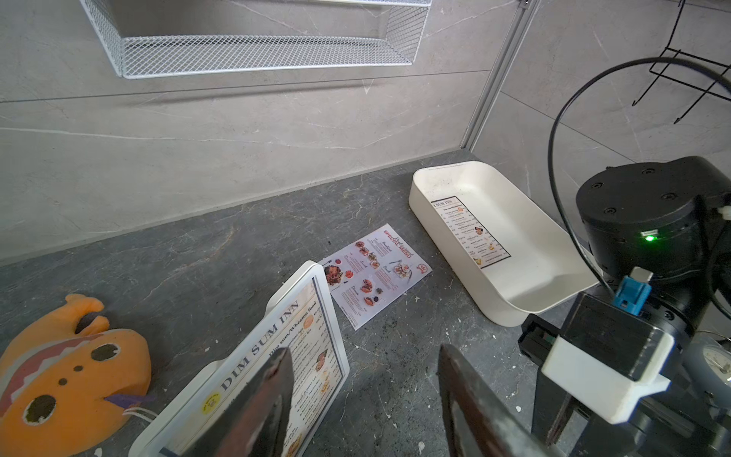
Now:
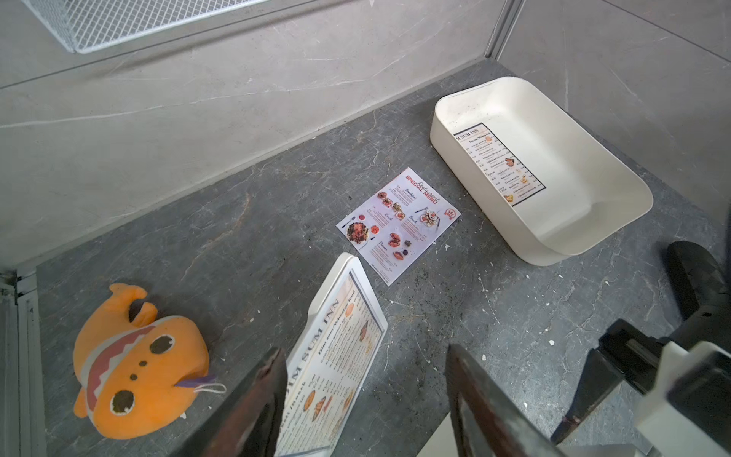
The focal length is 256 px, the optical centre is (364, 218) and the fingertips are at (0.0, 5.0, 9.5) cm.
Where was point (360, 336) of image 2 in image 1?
[316, 364]
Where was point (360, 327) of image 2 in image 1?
[318, 351]
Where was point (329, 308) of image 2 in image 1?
[288, 307]
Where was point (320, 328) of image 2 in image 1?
[275, 325]
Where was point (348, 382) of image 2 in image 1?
[297, 420]
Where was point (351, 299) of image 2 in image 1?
[312, 310]
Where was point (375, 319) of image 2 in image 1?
[336, 352]
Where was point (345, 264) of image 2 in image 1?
[309, 269]
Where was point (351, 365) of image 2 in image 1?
[302, 397]
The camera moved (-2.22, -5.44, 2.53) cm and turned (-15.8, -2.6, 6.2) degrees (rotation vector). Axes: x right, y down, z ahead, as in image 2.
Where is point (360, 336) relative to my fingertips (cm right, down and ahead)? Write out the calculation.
Match in image 1: (316, 364)
Lens distortion: small
With the camera's turn undone = (316, 364) rotated by (15.8, 2.6, -6.2) degrees = (343, 284)
Shift in y = 284 - 336 = -52 px
Pixels from centre = 284 - 218 = 66 px
Depth = (focal length × move down - pixels from centre × move ahead) / shift = (256 × (-5.44) - 66 × 2.53) / (-52) = (-1392.64 - 166.98) / (-52) = -1559.62 / (-52) = 30.0 cm
Right of the camera ≈ -0.5 cm
Down from the camera ≈ 13.0 cm
From the fingertips = (right, down, depth) - fingertips = (-0.5, 13.0, 30.0) - (0.0, 5.0, 9.5) = (-0.5, 8.0, 20.5) cm
Is that point where the fingertips would close? no
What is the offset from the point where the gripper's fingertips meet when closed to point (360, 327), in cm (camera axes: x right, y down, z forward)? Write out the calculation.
Match in image 1: (318, 351)
Lens distortion: small
With the camera's turn undone = (318, 351) rotated by (15.8, 2.6, -6.2) degrees = (343, 273)
Shift in y = 273 - 327 = -54 px
Pixels from centre = 273 - 218 = 55 px
Depth = (focal length × move down - pixels from centre × move ahead) / shift = (256 × (-5.44) - 55 × 2.53) / (-54) = (-1392.64 - 139.15) / (-54) = -1531.79 / (-54) = 28.4 cm
Right of the camera ≈ -0.5 cm
Down from the camera ≈ 11.3 cm
From the fingertips = (right, down, depth) - fingertips = (-0.5, 11.3, 28.4) - (0.0, 5.0, 9.5) = (-0.5, 6.3, 18.9) cm
Is that point where the fingertips would close? no
